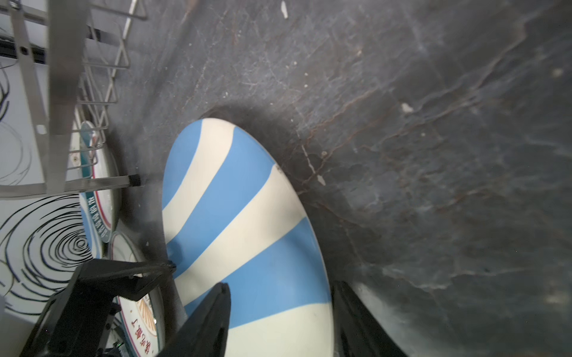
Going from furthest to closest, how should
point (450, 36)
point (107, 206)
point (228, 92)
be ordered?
1. point (107, 206)
2. point (228, 92)
3. point (450, 36)

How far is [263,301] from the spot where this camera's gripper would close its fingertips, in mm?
49

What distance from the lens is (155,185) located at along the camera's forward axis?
247 mm

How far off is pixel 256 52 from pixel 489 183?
0.13 metres

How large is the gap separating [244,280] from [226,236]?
1.32 inches

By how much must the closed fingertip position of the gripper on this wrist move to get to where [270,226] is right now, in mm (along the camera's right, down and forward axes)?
(-5, -22, 30)

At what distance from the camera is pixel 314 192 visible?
4.40 inches

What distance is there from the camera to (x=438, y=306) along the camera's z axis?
8.3cm

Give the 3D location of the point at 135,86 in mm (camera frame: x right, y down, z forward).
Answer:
(-179, -106, 248)

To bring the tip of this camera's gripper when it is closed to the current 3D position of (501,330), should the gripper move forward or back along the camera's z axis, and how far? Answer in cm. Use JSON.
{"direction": "back", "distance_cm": 2.3}

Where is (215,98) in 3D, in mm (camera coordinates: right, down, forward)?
(-49, -57, 154)

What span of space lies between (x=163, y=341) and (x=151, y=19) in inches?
13.61

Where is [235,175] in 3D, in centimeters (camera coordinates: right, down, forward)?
(-3.1, -0.1, 14.0)

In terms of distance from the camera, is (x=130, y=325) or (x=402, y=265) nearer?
(x=402, y=265)

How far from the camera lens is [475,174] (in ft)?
0.23

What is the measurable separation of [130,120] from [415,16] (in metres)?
0.32

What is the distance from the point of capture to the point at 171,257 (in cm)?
21.8

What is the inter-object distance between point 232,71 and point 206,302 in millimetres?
131

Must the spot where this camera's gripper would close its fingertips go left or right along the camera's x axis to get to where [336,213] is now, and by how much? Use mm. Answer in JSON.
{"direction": "right", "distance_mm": 31}

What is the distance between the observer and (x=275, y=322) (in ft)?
0.42

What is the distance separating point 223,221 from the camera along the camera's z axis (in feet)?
0.50

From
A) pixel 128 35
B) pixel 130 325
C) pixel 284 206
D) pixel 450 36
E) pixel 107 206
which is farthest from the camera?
pixel 107 206

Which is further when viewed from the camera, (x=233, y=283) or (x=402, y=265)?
(x=233, y=283)

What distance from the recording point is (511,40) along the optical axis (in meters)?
0.06

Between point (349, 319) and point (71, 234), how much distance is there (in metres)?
0.85

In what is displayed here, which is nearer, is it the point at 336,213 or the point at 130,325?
the point at 336,213

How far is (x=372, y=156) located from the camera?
9.1cm
